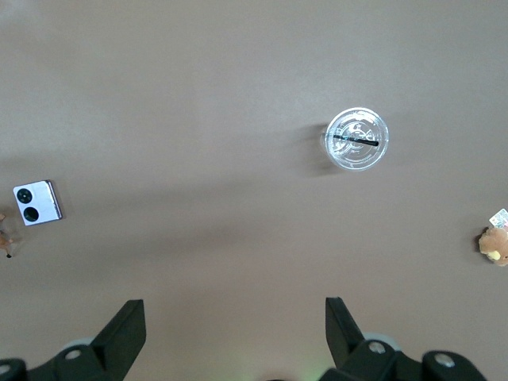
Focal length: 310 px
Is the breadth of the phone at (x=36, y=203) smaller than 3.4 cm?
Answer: no
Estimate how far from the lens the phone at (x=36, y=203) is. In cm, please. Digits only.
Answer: 62.7
